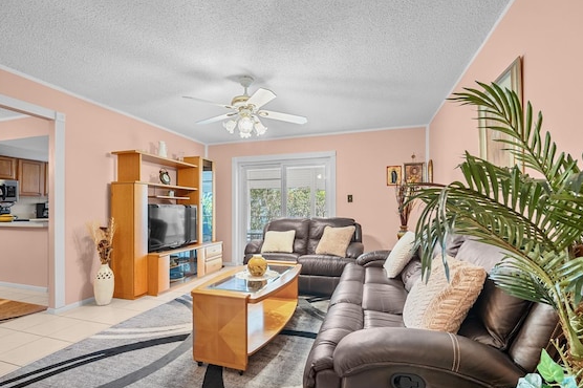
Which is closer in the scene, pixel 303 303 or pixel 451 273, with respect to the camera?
pixel 451 273

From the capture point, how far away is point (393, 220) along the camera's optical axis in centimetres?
481

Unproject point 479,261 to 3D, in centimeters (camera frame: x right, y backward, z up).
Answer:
(107, -159, -39)

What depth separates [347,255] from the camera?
392 centimetres

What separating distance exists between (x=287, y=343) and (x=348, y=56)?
255cm

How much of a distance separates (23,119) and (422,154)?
19.6 ft

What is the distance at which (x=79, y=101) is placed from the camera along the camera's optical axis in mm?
3484

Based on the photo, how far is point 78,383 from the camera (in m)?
1.85

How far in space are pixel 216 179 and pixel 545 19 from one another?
17.2 feet

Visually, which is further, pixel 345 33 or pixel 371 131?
pixel 371 131

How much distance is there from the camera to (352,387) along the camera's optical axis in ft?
3.66

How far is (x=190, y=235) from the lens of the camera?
4.76 metres

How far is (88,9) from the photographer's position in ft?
6.55

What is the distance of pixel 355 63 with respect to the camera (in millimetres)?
2675

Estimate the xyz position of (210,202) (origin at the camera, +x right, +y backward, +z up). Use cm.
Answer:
(-159, -559, -18)

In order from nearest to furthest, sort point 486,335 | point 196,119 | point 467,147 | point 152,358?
1. point 486,335
2. point 152,358
3. point 467,147
4. point 196,119

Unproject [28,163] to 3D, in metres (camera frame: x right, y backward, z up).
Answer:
(-4.80, -5.26, 0.56)

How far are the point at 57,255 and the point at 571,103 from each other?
175 inches

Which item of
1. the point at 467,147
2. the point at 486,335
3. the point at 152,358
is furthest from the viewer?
the point at 467,147

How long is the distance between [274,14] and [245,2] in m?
0.20

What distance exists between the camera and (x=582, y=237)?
2.55 ft

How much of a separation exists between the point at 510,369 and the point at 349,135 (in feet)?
14.6

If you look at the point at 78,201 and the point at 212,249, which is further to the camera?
the point at 212,249
